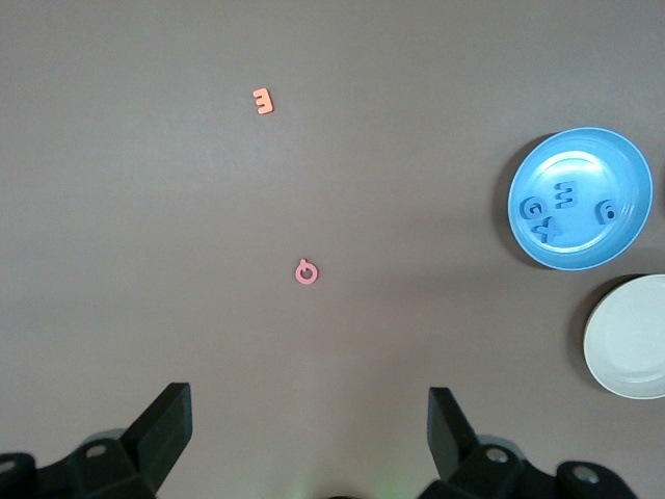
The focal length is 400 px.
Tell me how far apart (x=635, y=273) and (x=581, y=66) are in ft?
1.036

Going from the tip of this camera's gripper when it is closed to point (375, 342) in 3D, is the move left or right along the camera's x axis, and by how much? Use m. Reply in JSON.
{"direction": "right", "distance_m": 0.073}

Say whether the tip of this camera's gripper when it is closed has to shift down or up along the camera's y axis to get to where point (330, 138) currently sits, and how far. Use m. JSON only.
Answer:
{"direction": "up", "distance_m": 0.226}

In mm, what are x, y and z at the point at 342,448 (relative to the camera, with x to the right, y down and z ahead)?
(11, 326, 672)

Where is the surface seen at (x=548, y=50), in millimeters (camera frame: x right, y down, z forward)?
(289, -277, 543)

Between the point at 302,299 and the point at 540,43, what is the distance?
1.614ft

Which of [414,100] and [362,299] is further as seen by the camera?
[362,299]

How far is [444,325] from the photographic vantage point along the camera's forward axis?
0.626 metres

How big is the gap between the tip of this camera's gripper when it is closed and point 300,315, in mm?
466

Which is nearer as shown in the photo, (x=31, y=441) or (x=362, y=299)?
(x=362, y=299)

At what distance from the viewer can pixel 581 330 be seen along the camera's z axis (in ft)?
2.044

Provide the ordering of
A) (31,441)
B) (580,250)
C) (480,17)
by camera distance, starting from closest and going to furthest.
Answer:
(480,17) < (580,250) < (31,441)

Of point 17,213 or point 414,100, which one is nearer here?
point 414,100

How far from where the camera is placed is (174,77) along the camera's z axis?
56.0 cm

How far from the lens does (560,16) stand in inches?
21.05

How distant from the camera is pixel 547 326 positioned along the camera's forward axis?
623 mm

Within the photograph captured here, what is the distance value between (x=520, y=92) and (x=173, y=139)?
0.495 meters

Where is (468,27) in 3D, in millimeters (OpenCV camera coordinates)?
(179, -306, 540)

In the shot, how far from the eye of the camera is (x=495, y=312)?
2.033ft

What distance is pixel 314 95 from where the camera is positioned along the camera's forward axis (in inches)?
22.10

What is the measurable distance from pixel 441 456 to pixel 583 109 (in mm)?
592

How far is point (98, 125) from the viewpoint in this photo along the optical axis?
1.887 feet

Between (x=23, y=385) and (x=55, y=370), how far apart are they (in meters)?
0.063

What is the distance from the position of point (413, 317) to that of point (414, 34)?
1.326ft

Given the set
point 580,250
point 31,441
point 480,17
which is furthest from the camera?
point 31,441

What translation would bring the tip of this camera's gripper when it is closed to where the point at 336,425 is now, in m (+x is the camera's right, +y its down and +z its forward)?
(0.011, 0.222, 0.500)

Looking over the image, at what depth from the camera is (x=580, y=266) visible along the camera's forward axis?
0.580m
